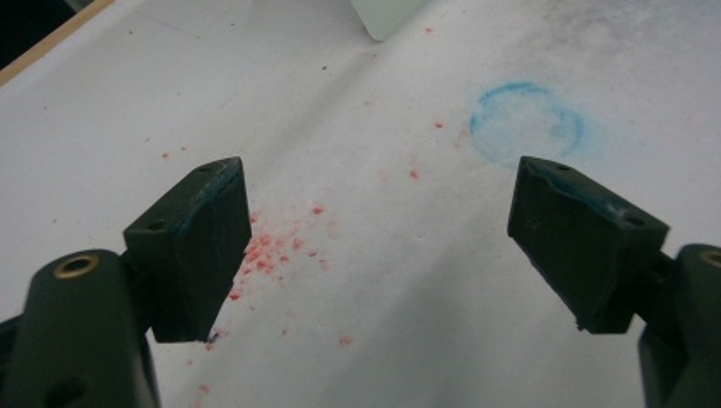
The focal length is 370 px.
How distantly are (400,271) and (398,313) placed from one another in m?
0.016

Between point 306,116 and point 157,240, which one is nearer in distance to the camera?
point 157,240

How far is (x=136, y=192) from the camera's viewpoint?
206 millimetres

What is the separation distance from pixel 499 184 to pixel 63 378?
0.474ft

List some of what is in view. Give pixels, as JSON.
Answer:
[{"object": "smudged blue ring", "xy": [529, 124]}]

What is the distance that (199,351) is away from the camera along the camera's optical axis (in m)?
0.149

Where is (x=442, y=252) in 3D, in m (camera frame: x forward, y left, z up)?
(0.144, -0.032, -0.019)

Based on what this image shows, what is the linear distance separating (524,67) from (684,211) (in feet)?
0.303

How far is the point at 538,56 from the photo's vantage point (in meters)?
0.180

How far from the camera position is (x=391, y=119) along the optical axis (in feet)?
0.605

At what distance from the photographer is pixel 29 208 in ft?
0.730

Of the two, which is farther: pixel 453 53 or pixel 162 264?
pixel 453 53

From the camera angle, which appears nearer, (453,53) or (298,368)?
(298,368)

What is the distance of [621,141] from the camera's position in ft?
0.482

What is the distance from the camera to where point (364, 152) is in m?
0.179

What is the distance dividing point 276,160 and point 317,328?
0.090 m

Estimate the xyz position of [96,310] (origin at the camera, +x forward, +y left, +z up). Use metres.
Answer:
(0.061, 0.044, -0.018)

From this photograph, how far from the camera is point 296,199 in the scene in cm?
17.5
